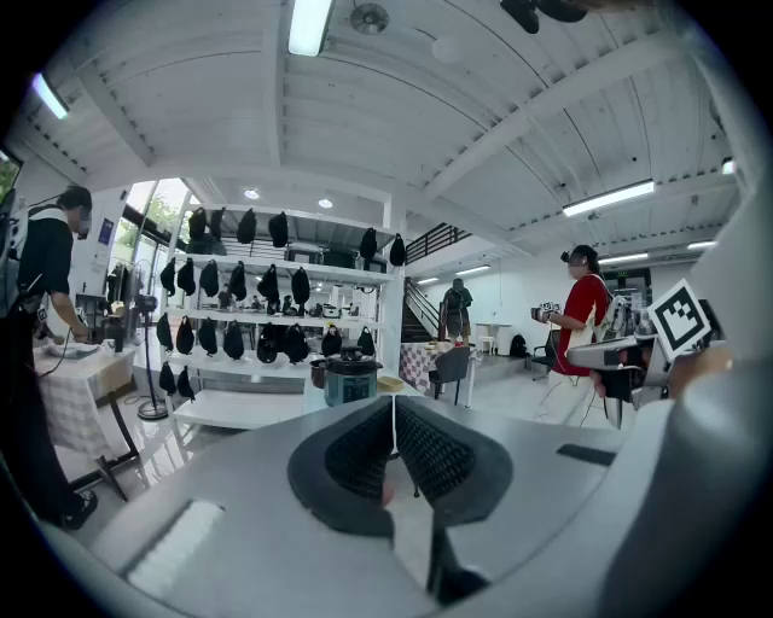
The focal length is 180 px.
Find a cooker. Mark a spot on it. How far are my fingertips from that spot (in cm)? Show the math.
Where the fingertips would meet: at (400, 391), depth ≈ 11.0 cm
Cooker: at (350, 382), depth ≈ 72.1 cm
Ahead = object depth − fingertip depth = 72.1 − 11.0 = 61.1 cm
Right of the fingertips ≈ -16.4 cm
Down from the fingertips ≈ 25.7 cm
Total distance = √(ahead² + right² + down²) = √(61.1² + (-16.4)² + 25.7²) = 68.3 cm
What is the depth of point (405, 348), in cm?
206.0
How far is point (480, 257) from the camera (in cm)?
442.9
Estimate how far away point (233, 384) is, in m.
1.53
